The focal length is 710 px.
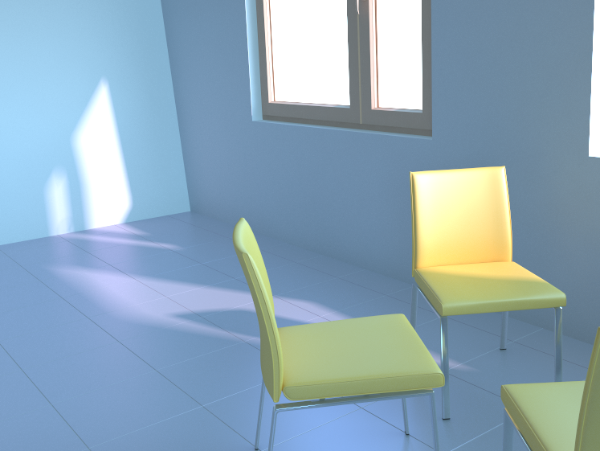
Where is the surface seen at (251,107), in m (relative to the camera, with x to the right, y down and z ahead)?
(-0.29, -0.72, 4.30)

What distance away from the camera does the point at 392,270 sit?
3544mm

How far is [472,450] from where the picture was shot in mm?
2069

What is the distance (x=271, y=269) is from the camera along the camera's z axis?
3.77m

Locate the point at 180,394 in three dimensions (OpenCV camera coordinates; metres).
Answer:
(-0.41, 0.58, 2.47)

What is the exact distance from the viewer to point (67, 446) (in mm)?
2181

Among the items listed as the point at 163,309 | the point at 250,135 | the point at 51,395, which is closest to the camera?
the point at 51,395

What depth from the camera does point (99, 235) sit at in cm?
465

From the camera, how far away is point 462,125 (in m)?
3.01

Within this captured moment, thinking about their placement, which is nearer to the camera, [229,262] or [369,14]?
[369,14]

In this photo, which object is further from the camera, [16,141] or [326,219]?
[16,141]

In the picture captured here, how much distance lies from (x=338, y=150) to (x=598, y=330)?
2641 millimetres

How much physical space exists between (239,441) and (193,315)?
1088 mm

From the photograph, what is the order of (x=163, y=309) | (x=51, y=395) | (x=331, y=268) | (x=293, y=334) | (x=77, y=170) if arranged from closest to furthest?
(x=293, y=334) < (x=51, y=395) < (x=163, y=309) < (x=331, y=268) < (x=77, y=170)

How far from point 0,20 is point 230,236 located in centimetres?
197

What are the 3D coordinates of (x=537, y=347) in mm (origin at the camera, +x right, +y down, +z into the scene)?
(894, 458, 2709)

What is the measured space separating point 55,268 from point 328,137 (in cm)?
168

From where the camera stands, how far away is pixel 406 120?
3340 millimetres

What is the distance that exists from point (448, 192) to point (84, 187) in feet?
9.78

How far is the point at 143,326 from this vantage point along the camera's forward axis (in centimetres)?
308

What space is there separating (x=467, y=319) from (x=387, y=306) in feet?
1.18

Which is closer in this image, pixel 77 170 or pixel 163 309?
pixel 163 309

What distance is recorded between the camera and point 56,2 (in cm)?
457
